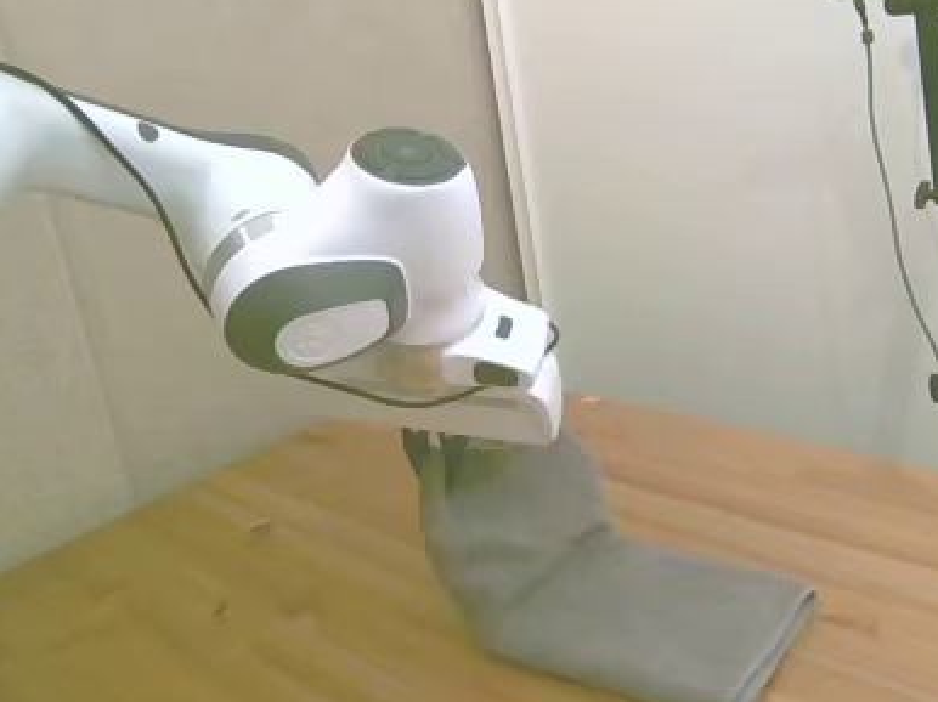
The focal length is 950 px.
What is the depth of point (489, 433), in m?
0.732
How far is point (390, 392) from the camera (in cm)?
71.7
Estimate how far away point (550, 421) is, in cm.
71.0
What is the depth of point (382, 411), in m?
0.731
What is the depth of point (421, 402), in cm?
71.8
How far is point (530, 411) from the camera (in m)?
0.708
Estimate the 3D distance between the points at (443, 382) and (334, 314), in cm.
12.6
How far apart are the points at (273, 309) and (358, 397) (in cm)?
18.9
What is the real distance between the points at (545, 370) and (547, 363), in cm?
0.8
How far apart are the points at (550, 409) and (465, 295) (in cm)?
11.9
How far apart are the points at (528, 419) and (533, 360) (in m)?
0.065
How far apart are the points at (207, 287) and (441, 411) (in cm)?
21.0
